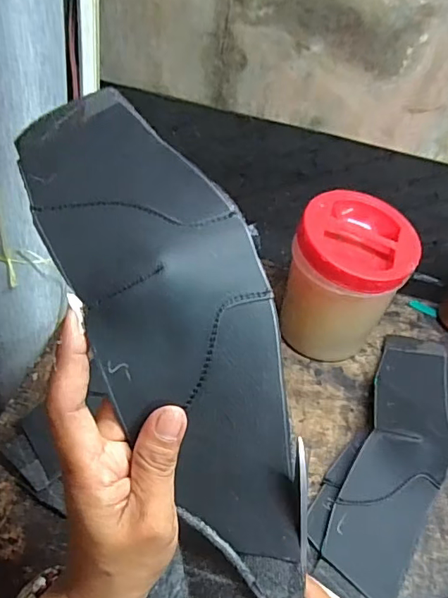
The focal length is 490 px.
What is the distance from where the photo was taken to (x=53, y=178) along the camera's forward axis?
10.97 inches

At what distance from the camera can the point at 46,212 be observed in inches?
9.86

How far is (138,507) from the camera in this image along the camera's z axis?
0.690 ft

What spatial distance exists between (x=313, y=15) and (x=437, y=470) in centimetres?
47.0

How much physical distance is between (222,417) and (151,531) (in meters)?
0.064

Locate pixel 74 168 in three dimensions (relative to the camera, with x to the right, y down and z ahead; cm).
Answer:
(-8.2, -6.2, 28.4)

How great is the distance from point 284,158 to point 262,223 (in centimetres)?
9.0

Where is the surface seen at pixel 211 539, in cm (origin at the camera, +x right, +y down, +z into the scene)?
(-0.7, 12.3, 22.7)

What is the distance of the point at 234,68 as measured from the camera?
0.639 m

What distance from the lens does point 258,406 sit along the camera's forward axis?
0.769 ft

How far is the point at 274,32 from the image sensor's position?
1.985ft

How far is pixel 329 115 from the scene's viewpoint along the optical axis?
0.637 meters

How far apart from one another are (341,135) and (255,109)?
105mm

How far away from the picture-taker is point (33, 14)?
446 millimetres

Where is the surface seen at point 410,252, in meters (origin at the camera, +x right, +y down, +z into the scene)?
(0.182, -0.033, 0.529)

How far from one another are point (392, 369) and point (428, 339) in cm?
10.1

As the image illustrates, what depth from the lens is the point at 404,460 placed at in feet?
1.516
